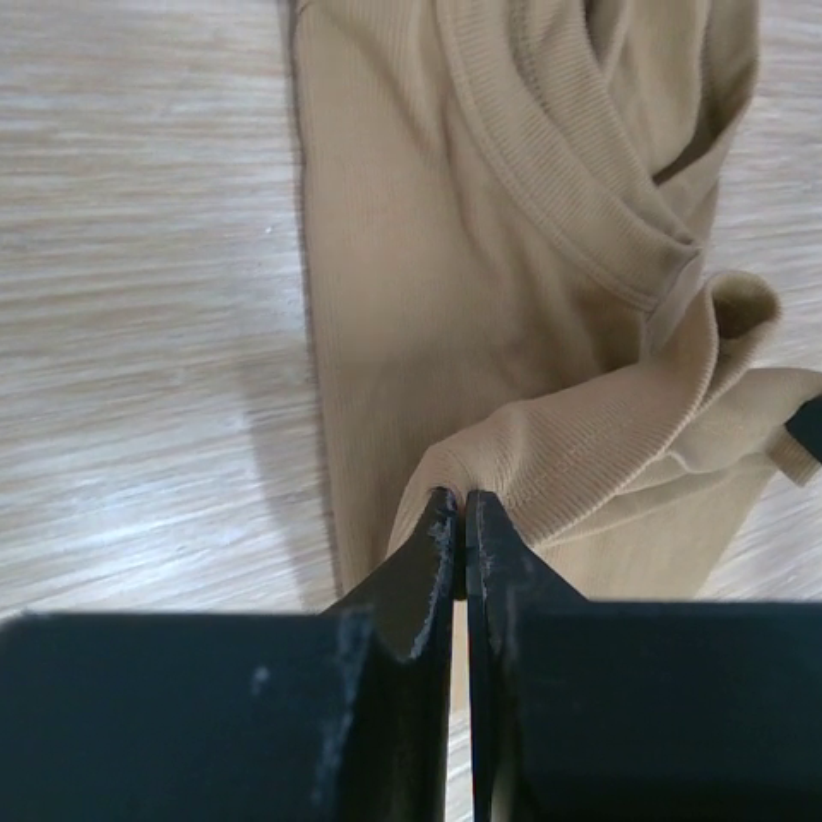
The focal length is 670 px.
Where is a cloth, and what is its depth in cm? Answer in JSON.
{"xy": [526, 341], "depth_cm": 23.6}
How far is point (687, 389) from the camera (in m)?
0.188
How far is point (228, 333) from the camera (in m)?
0.188
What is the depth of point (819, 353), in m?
0.348
